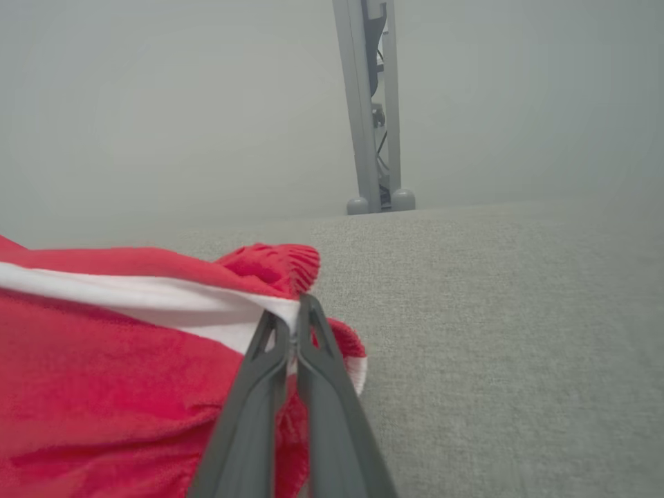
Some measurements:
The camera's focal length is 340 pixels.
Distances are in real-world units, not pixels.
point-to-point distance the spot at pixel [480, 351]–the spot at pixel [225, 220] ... 579 millimeters
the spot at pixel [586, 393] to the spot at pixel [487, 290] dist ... 73 millimeters
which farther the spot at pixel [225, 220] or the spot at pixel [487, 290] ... the spot at pixel [225, 220]
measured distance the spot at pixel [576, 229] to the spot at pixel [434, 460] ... 199 millimeters
